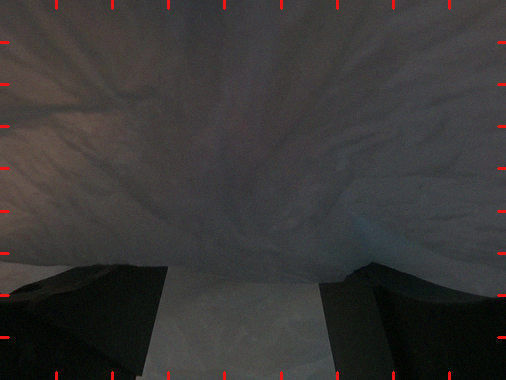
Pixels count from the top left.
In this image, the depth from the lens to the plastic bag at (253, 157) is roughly three inches.
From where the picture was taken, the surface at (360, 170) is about four inches away.
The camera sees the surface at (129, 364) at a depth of four inches.
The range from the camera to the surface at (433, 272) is four inches.
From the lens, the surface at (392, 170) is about four inches away.
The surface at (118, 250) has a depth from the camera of four inches.
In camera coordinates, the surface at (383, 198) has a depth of four inches.
